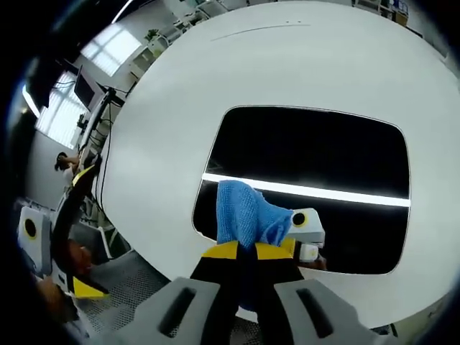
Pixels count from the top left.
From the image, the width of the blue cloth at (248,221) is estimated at 2 inches.
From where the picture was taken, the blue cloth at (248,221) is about 4 inches away.
